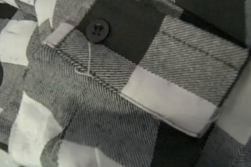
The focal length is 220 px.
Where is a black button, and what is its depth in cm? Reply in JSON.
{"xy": [97, 31], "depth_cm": 10.5}
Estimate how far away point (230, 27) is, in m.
0.090
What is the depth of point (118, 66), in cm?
9.8
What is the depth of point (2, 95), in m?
0.205
